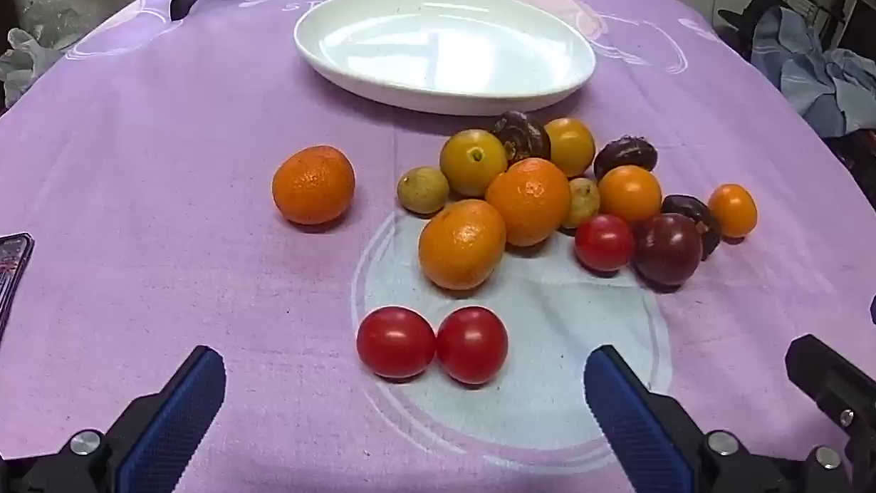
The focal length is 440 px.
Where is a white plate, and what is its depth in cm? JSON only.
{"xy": [419, 47], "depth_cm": 37.0}
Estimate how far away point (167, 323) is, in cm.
18.5
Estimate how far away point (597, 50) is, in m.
0.400
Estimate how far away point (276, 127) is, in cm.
29.0
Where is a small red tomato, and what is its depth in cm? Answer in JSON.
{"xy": [471, 337], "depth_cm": 16.1}
